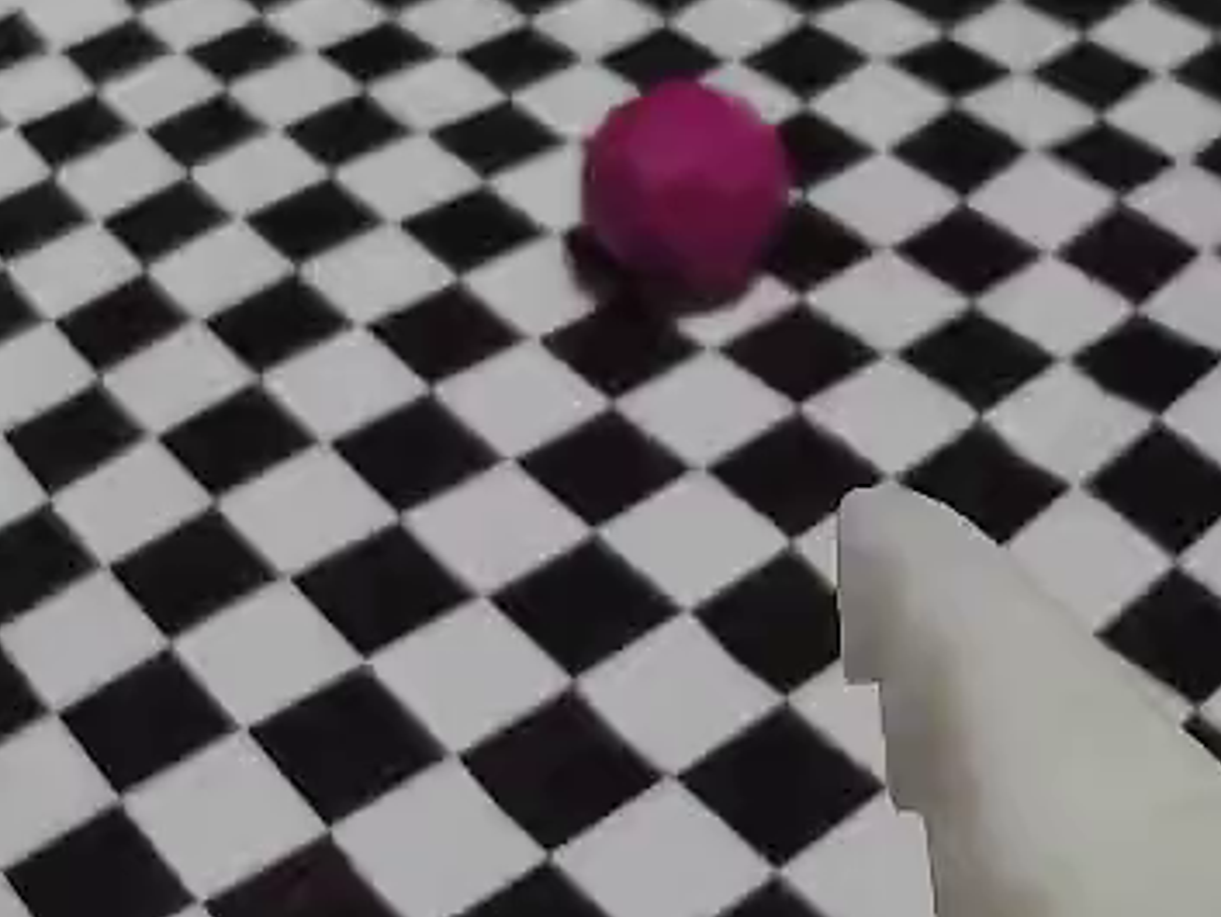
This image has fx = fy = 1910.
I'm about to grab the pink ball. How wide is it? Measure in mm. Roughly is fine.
32 mm
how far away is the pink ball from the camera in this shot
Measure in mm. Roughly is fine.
296 mm
